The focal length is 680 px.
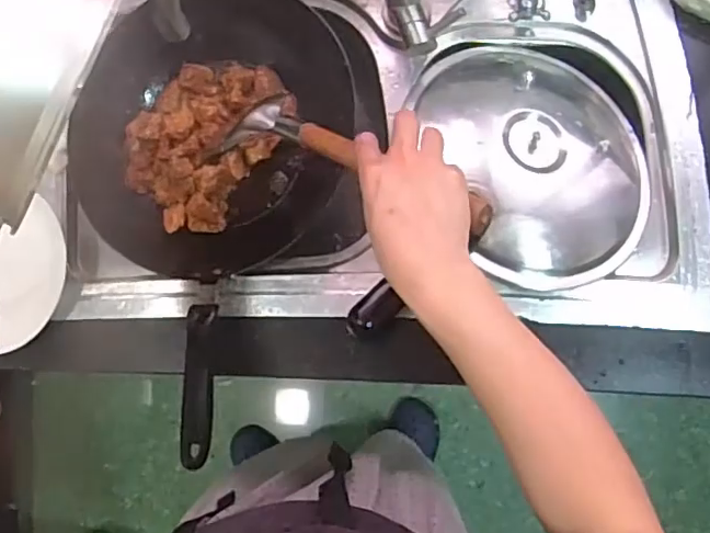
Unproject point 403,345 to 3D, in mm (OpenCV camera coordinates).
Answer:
(51, 79, 708)

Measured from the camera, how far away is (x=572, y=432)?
40.4cm

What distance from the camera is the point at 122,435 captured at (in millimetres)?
1630

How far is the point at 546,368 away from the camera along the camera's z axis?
1.408 feet

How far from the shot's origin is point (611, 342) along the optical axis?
0.69 metres

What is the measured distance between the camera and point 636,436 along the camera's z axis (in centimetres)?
148.2

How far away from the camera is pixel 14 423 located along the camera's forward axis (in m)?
1.60

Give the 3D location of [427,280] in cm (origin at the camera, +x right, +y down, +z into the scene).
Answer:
(5.1, 0.8, 46.9)

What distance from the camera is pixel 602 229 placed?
0.81 meters

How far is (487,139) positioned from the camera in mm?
848

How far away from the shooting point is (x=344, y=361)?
28.33 inches
